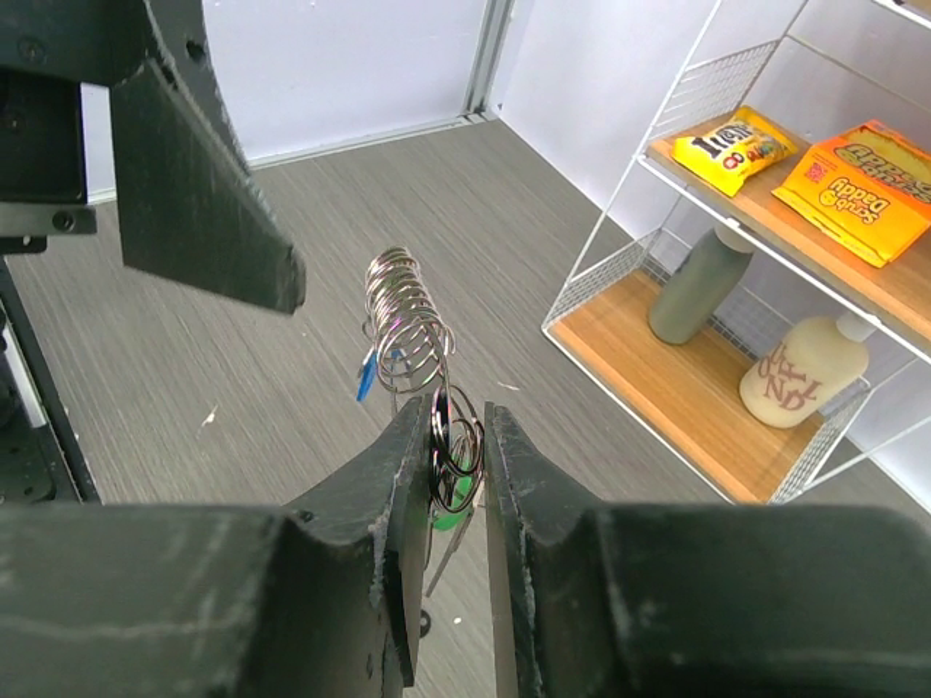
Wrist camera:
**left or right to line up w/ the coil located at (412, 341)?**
left

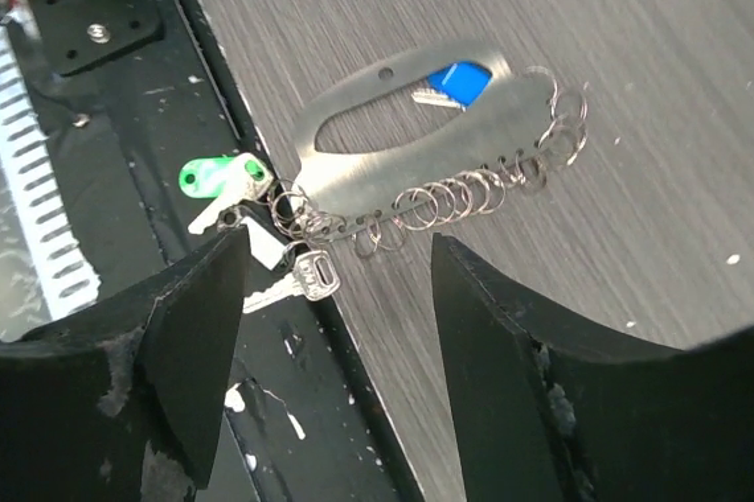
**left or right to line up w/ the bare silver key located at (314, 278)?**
left

